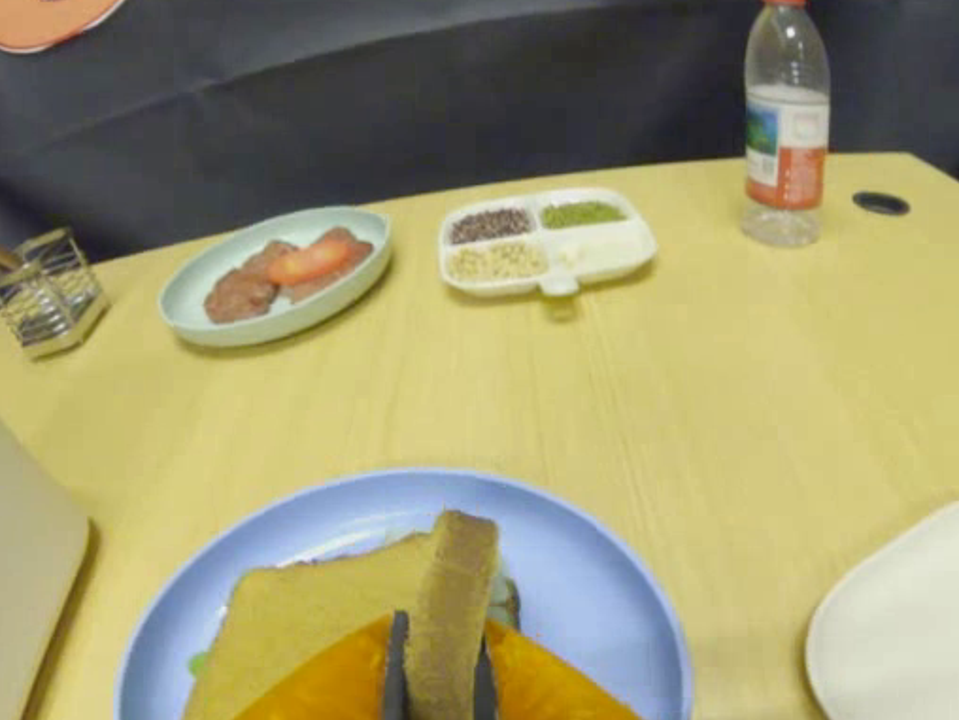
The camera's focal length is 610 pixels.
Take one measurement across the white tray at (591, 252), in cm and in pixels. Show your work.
Real span ≈ 17.4 cm
Opposite edges: (438, 241), (654, 241)
Span in pixels = 654 - 438 = 216 px
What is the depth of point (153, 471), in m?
0.33
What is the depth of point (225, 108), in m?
0.67
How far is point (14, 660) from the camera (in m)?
0.18
